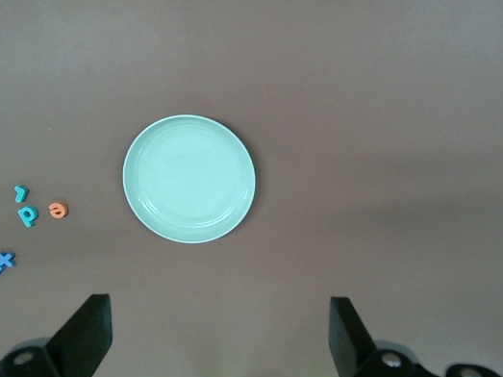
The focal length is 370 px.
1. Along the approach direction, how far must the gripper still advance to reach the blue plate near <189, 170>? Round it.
The blue plate near <189, 170>: 41 cm.
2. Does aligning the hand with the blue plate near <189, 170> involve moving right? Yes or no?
no
